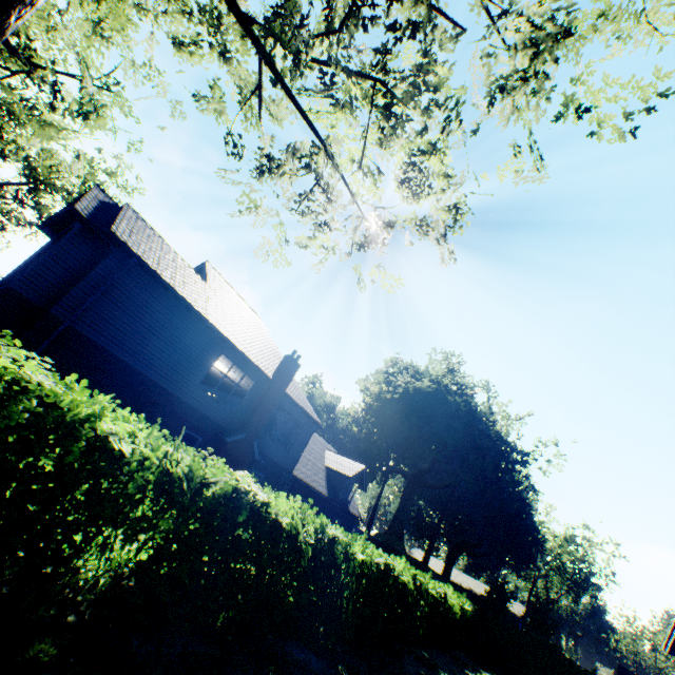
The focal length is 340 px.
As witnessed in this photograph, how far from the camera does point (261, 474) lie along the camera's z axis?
63.2ft

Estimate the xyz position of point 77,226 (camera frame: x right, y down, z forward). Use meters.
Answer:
(-10.12, -4.33, 13.14)

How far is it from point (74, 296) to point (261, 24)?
36.0 feet

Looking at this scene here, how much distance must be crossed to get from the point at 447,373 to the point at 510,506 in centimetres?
2348

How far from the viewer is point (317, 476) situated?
2447cm

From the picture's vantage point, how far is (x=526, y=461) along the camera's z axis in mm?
42188

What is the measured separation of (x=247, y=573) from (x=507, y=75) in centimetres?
1014

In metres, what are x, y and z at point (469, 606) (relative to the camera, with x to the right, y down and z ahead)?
(7.83, 15.94, 19.97)

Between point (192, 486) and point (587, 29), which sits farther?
point (587, 29)

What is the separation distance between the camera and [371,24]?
191 inches

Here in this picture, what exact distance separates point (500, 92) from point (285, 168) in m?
5.70

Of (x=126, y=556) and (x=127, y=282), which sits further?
(x=127, y=282)

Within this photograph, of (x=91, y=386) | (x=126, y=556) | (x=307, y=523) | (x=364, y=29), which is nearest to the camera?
(x=364, y=29)

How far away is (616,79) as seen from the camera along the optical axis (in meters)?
3.87

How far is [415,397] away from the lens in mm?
46625

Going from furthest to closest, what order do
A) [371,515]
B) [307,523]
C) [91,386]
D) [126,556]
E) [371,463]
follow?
1. [371,463]
2. [371,515]
3. [91,386]
4. [307,523]
5. [126,556]

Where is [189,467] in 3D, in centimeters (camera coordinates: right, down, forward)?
(-234, 206, 534)

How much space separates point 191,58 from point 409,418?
158 ft

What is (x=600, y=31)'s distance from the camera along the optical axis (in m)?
6.37

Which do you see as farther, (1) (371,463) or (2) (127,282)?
(1) (371,463)

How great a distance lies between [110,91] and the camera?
21.6 feet

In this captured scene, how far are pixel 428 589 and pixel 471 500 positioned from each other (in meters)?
44.1

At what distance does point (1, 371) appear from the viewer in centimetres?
352
